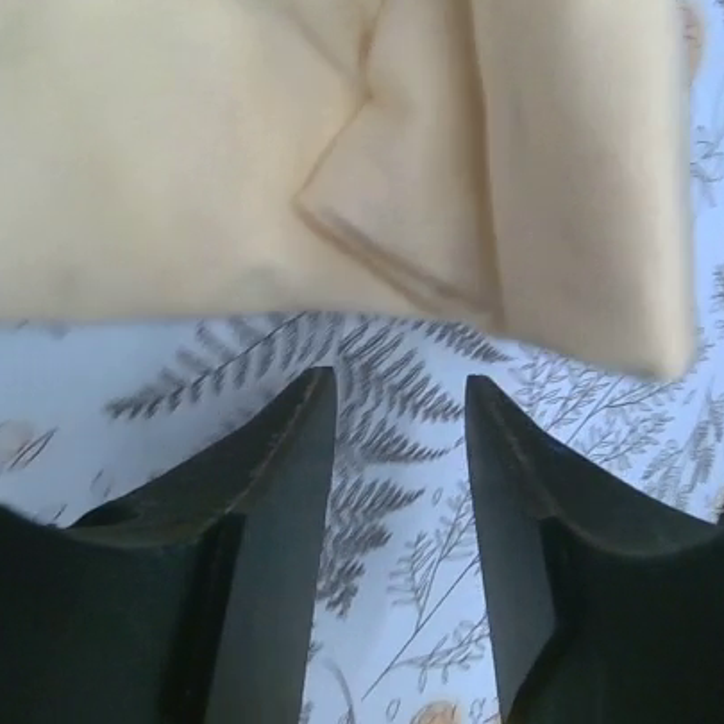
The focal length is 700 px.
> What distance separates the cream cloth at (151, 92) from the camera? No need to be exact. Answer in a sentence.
The depth of the cream cloth at (151, 92) is 0.13 m.
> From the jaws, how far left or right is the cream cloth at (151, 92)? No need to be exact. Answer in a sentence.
With respect to the gripper tips, the lateral displacement of the cream cloth at (151, 92) is 0.05 m to the left.
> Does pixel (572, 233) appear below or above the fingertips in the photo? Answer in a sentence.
In the photo, pixel (572, 233) is above the fingertips.
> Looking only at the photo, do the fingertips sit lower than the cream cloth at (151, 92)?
Yes.
